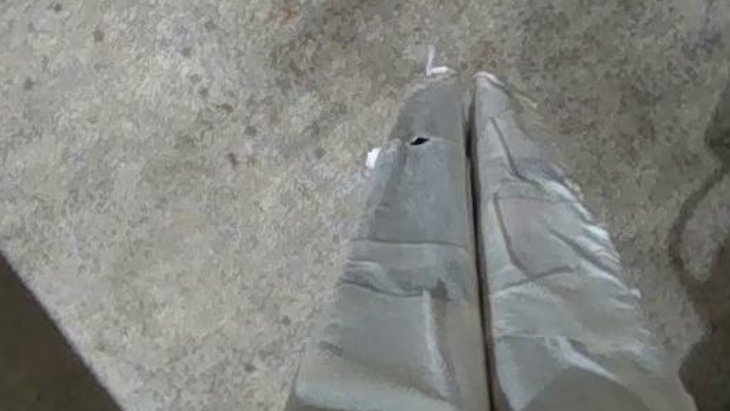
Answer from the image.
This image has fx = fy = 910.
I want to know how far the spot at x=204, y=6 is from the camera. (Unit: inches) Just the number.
21.5

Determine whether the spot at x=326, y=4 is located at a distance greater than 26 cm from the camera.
Yep.

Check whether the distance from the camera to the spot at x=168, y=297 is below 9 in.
Nope.

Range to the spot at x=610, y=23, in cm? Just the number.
53.4

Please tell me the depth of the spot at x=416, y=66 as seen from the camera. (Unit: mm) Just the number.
544

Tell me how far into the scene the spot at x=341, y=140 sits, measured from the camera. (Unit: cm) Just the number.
55.2

